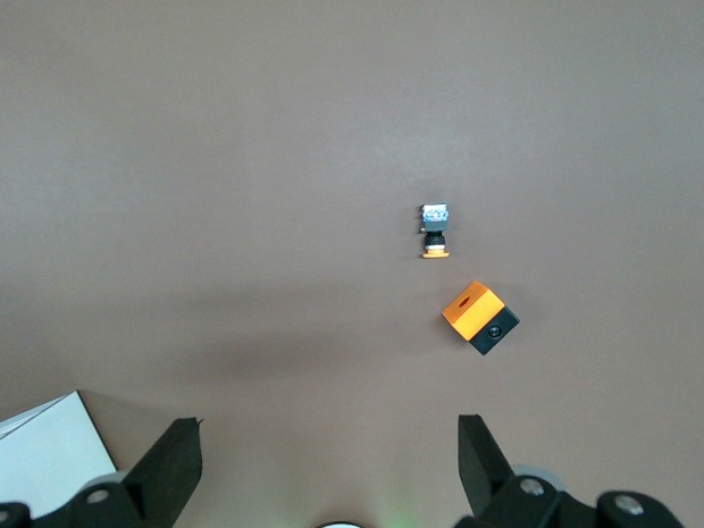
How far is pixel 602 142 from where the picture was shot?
2.079 ft

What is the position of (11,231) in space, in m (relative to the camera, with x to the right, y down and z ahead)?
(-0.515, -0.050, 0.666)

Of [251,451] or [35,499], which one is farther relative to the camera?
[251,451]

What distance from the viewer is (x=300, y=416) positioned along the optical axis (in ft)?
2.30

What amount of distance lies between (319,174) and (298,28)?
205 millimetres

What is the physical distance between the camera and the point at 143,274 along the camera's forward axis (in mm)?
672

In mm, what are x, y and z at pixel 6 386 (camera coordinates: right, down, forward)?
(-548, 195, 698)

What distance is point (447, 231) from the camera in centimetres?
65.6

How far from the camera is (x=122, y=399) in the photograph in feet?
2.29

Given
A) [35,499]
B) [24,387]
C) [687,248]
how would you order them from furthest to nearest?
[24,387], [687,248], [35,499]

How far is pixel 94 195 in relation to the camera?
0.66 meters

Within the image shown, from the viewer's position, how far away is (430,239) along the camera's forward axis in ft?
2.08

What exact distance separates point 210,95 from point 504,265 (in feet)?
1.64

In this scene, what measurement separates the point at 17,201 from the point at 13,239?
2.27 inches

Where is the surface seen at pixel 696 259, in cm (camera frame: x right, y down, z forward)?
(52.4, -0.7, 65.4)

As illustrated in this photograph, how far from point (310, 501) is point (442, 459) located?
0.748ft

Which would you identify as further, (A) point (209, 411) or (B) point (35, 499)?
(A) point (209, 411)

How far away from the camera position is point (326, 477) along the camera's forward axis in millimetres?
715

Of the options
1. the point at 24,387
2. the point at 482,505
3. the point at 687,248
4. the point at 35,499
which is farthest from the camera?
the point at 24,387

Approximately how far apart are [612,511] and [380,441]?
0.66 m

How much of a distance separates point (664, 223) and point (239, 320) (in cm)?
66.2

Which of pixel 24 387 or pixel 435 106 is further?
pixel 24 387

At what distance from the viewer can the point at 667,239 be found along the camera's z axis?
2.135 ft
